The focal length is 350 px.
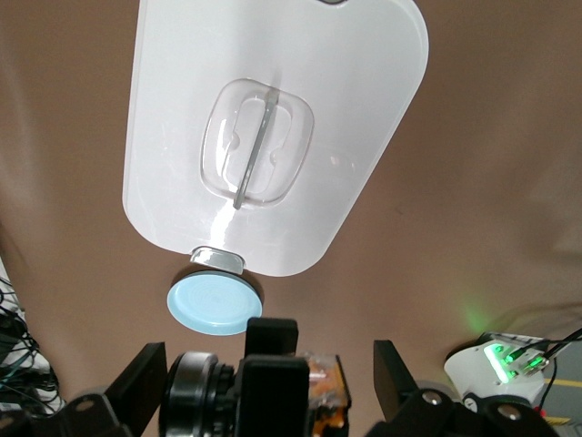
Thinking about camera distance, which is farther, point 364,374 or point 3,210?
point 364,374

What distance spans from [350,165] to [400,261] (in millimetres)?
343

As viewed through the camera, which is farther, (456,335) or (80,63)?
(456,335)

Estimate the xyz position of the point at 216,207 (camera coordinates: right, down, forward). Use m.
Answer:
(-0.082, -0.014, 0.378)

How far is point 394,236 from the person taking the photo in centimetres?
60.0

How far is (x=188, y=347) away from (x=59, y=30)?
647 millimetres

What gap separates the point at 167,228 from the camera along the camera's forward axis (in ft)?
1.291

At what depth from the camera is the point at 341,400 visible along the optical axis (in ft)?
0.507

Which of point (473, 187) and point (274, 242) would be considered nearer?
point (274, 242)

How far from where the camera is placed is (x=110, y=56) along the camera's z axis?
1.412ft

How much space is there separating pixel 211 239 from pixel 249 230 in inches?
1.82

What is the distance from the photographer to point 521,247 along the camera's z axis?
24.23 inches

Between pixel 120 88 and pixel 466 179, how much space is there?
19.92 inches

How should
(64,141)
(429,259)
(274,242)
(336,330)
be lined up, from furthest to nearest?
1. (336,330)
2. (429,259)
3. (64,141)
4. (274,242)

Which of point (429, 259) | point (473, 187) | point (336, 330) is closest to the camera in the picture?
point (473, 187)

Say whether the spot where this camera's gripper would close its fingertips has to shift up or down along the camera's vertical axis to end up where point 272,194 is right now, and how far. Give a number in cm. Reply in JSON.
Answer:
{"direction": "up", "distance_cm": 8.7}

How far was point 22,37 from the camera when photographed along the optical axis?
41.8 centimetres

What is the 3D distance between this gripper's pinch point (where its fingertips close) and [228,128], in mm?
223

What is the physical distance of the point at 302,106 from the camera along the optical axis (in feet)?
1.029

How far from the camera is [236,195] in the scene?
34.7 centimetres

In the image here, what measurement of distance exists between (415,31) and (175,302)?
0.609 metres

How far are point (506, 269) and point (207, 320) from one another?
1.934 feet

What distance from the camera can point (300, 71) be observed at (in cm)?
29.5

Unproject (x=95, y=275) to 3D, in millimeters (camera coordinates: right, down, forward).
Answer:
(-374, 105, 660)

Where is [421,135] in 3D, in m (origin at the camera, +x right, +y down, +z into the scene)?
(0.181, -0.119, 0.493)

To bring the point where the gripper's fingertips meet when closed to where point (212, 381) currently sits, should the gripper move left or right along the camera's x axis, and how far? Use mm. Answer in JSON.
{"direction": "left", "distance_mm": 24}

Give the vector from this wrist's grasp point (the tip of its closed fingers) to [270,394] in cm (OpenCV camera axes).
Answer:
(0.2, 1.0, -2.5)
